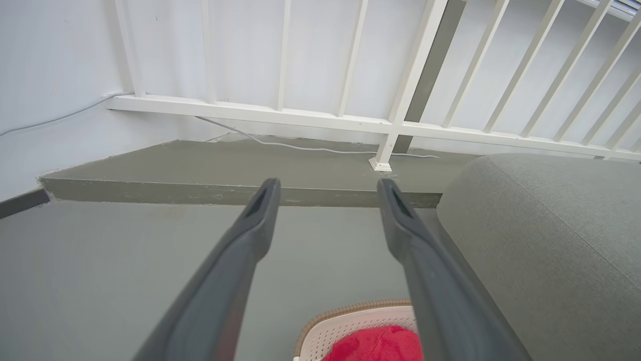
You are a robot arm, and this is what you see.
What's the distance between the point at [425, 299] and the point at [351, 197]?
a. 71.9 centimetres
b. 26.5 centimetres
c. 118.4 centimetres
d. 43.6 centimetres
a
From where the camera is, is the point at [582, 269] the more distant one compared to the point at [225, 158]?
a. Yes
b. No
b
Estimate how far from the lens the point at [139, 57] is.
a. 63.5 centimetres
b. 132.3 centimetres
a
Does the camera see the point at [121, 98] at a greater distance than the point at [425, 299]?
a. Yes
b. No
a
